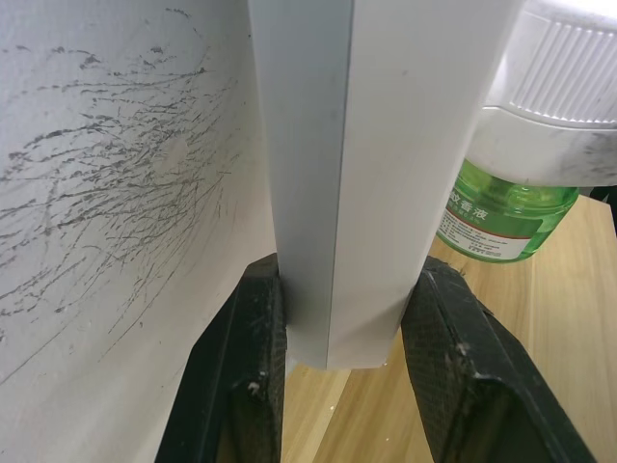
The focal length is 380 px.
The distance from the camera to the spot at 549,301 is thirty-seven centimetres.
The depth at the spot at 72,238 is eight centimetres.
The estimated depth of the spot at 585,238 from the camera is forty-five centimetres.
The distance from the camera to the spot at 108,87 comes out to seven centimetres.
